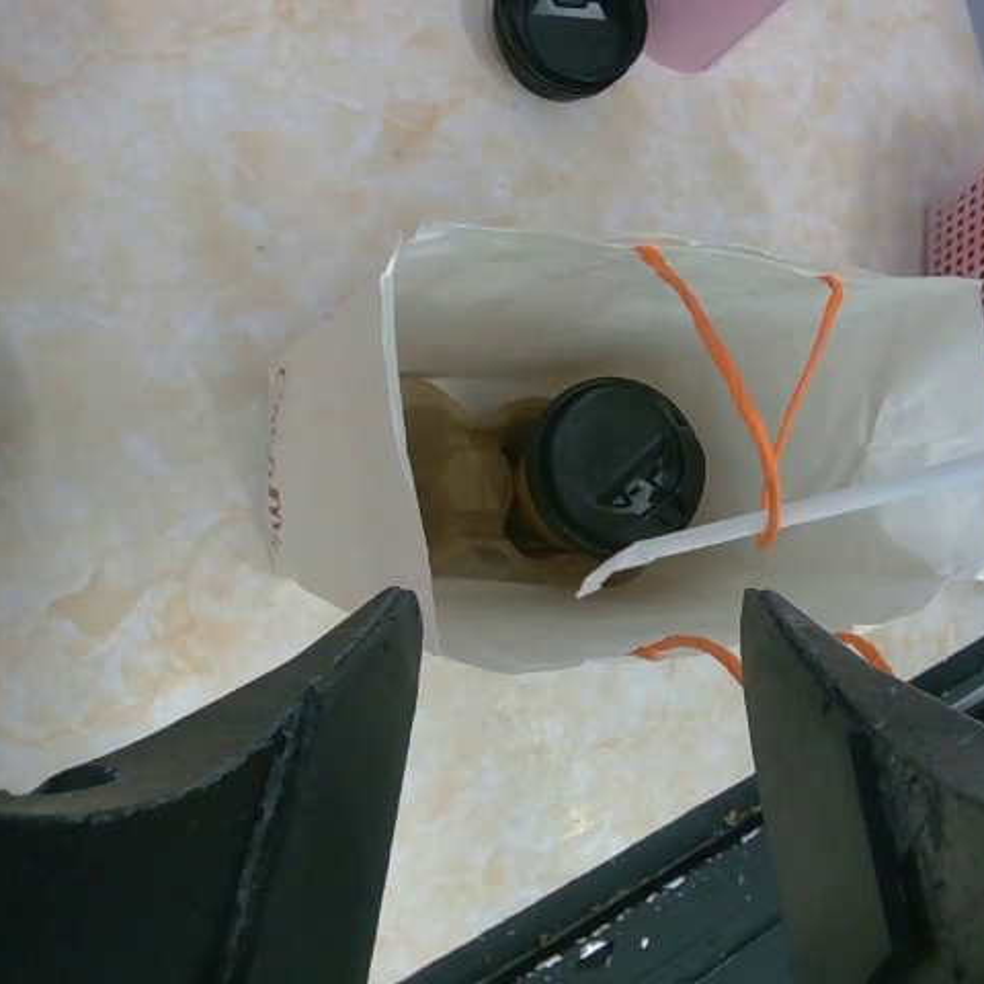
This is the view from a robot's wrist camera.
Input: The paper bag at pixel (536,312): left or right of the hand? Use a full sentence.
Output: The lateral correction needed for the paper bag at pixel (536,312) is to the left.
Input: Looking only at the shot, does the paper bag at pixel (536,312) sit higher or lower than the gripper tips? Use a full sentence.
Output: In the shot, the paper bag at pixel (536,312) appears higher than the gripper tips.
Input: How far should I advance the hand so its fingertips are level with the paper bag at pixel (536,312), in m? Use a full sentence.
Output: To be level with the paper bag at pixel (536,312), the gripper must still advance 0.211 metres.
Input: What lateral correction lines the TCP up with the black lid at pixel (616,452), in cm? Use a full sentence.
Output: With respect to the gripper tips, the lateral displacement of the black lid at pixel (616,452) is 1.7 centimetres right.
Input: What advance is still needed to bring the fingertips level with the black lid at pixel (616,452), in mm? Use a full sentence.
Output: In the pointing direction, the distance still to close between the jaws and the black lid at pixel (616,452) is 202 millimetres.
